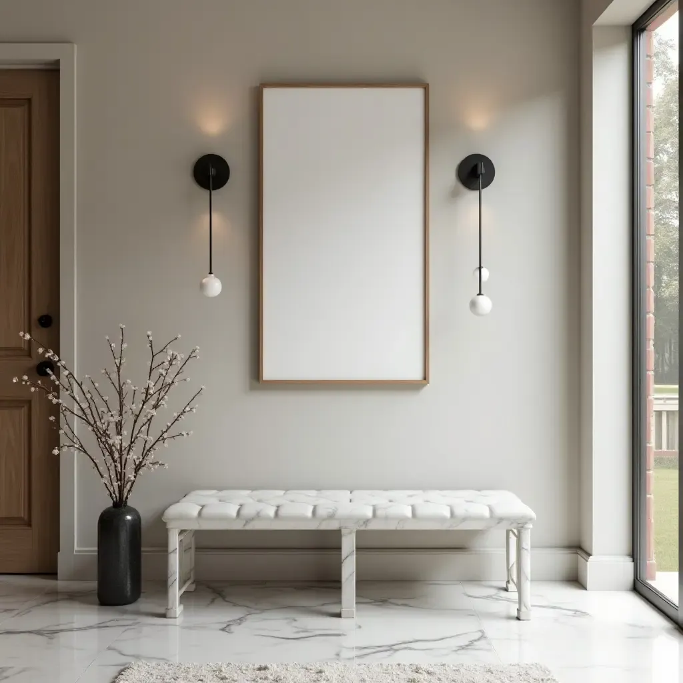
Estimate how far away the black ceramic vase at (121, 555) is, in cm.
264.3
